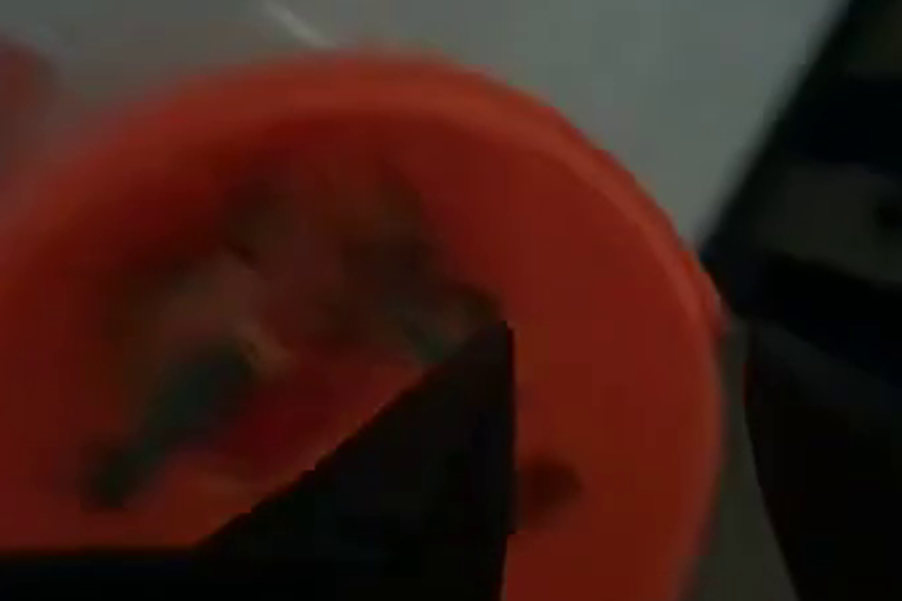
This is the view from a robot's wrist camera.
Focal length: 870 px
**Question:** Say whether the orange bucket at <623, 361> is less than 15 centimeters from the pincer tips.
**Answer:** yes

